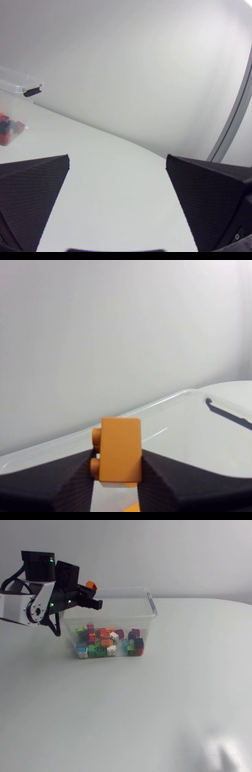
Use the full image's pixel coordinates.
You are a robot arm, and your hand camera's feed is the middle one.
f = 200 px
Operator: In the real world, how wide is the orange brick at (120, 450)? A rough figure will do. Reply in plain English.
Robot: I'd estimate 2 cm.
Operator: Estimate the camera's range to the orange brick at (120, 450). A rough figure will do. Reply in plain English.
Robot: Maybe 9 cm.
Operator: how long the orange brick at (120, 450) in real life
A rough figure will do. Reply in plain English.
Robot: It measures roughly 3 cm.
